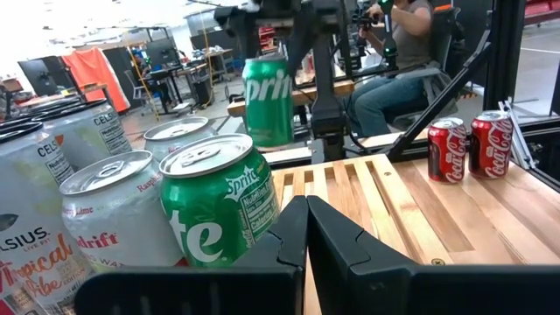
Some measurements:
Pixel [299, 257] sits 6.2 cm from the camera.
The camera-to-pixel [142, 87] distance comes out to 525.1 cm.
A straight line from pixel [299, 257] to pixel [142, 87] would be 597.0 cm long.
